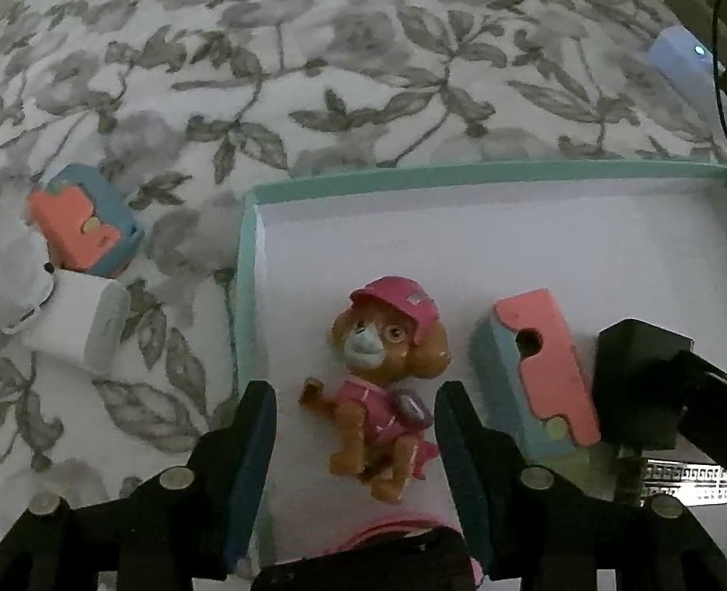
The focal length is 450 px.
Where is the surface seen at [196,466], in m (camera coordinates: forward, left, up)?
(0.079, 0.032, -0.033)

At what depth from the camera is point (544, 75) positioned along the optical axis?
263mm

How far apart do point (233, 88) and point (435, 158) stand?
0.408ft

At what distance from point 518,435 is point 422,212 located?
0.373ft

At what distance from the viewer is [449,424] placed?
10.2 cm

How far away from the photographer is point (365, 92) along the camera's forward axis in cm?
24.7

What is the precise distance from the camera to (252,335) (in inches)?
6.87

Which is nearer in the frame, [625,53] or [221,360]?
[221,360]

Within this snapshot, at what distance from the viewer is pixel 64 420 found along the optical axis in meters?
0.179

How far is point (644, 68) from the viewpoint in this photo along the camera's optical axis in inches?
10.92

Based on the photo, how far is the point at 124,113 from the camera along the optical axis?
22.6cm

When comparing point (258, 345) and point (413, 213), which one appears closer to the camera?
point (258, 345)

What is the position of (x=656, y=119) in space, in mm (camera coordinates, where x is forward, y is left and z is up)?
(259, -214, 125)

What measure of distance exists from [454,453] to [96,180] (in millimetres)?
222

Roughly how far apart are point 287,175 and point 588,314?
0.168 m

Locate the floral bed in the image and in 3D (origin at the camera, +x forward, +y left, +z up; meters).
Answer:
[205, 51], at (0.259, 0.105, 0.163)

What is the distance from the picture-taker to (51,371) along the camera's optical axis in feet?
0.612

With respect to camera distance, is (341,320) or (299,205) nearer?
(341,320)
